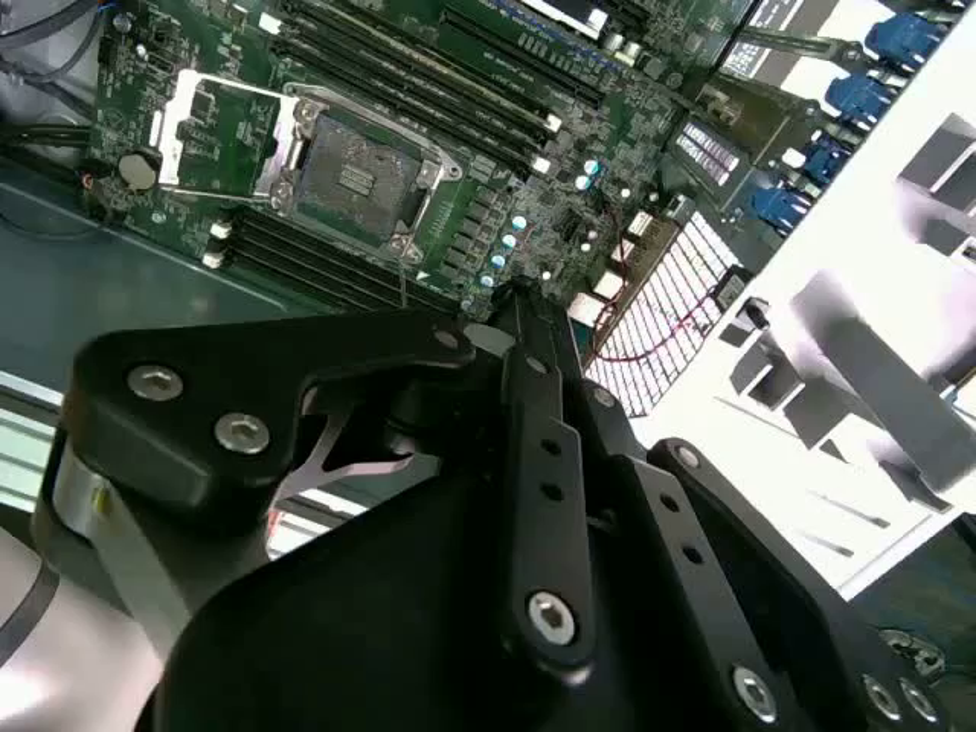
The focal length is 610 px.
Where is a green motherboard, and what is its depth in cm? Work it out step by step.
Pixel: (337, 151)
Edges: (92, 159), (659, 159)
Apparent size = 659 − 92 = 567 px
Actual size ≈ 31.8 cm
Depth = focal length × actual size ÷ apparent size = 610 × 31.8 ÷ 567 = 34.2 cm
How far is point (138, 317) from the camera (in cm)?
31.1
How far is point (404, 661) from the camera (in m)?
0.060
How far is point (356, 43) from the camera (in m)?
0.300
